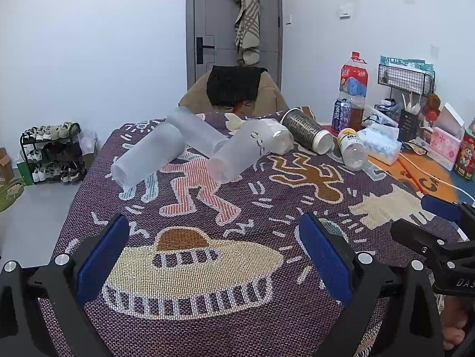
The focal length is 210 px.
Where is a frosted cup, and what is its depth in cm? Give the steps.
Position in the image: (163, 144)
Endpoints: (135, 143), (158, 169)
Size in the image = sqrt((158 - 135)^2 + (169 - 143)^2) = 35 px
Physical size: about 6.9 cm
Distance = focal length * physical size / size in the image = 210 * 6.9 / 35 = 41.4 cm
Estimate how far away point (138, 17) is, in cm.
143.8
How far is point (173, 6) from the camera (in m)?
1.456
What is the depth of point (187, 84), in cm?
178.4
